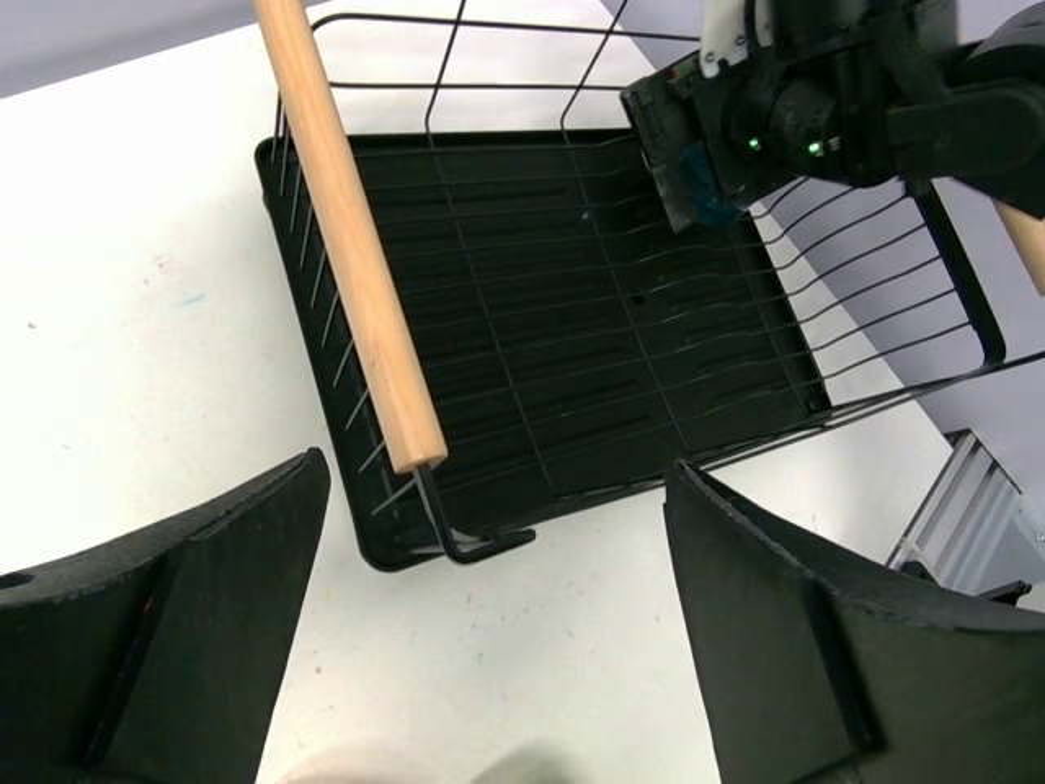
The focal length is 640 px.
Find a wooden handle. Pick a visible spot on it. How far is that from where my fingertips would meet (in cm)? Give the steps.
Where the fingertips would meet: pixel (494, 472), depth ≈ 14.9 cm
Wooden handle: pixel (415, 441), depth ≈ 20.5 cm
Ahead = object depth − fingertip depth = 20.5 − 14.9 = 5.6 cm
Right of the fingertips ≈ -2.8 cm
Down from the fingertips ≈ -0.3 cm
Straight-line distance = √(ahead² + right² + down²) = √(5.6² + (-2.8)² + (-0.3)²) = 6.3 cm
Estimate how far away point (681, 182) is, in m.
0.416
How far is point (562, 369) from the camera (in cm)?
48.3
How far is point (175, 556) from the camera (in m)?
0.087
